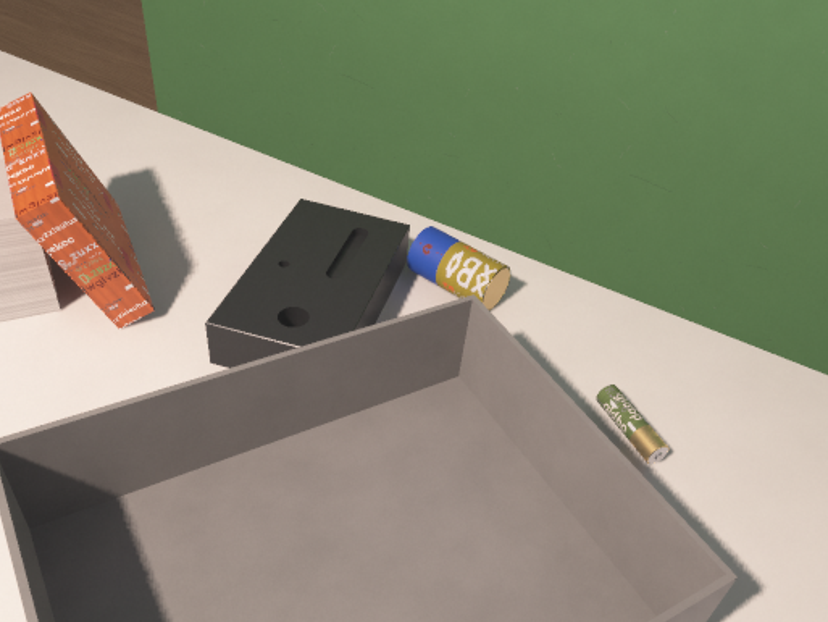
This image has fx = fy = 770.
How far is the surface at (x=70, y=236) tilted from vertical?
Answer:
~0 degrees
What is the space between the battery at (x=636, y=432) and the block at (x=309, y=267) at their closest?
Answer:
~14.1 cm
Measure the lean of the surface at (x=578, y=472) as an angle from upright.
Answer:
~0 degrees
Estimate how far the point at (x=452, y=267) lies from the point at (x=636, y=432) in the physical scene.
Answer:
~15.6 cm
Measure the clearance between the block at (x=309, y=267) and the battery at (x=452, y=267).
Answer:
~0.4 cm
